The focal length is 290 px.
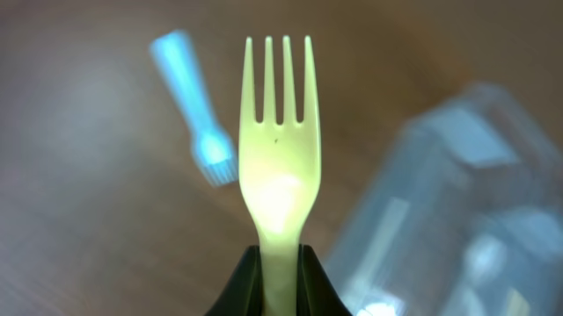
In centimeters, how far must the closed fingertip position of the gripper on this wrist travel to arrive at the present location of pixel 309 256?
1.7

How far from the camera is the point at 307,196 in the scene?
0.313 feet

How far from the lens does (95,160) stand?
0.24 m

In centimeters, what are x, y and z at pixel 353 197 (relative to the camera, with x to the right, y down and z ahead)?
(7.9, 4.2, 31.5)

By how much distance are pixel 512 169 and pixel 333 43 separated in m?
0.28

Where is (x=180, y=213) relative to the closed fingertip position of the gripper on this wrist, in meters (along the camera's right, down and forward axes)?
(-0.090, 0.015, 0.160)

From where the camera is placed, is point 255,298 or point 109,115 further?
point 109,115

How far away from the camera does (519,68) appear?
1.314 ft

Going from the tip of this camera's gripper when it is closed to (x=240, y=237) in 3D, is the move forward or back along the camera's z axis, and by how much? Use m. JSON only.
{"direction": "forward", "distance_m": 0.173}

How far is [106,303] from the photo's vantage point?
0.742 ft

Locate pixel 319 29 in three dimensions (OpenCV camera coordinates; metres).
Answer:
(0.045, -0.155, 0.339)

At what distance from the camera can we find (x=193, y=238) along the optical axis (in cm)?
25.5

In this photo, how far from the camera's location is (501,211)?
1.232 ft

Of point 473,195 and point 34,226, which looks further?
point 473,195

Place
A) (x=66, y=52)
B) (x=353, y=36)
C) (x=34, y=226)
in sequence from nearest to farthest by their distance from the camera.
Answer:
(x=34, y=226) → (x=66, y=52) → (x=353, y=36)

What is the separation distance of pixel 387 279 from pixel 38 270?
0.32 m

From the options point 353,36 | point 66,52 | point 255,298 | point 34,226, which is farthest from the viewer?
point 353,36

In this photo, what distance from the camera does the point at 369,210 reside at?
0.32 metres

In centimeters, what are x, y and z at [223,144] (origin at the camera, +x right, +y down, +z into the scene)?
(-5.7, -1.4, 27.6)

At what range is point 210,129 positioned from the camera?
0.28m

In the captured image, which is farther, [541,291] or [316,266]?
[541,291]

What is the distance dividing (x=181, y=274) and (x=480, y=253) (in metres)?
0.36

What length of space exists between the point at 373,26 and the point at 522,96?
25.7 centimetres

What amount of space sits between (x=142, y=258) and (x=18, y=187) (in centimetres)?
11.0

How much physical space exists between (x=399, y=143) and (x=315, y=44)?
0.515 ft

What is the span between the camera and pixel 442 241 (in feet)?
1.14

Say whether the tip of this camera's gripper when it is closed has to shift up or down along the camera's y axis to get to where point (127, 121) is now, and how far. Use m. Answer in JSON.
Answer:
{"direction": "up", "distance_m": 0.067}
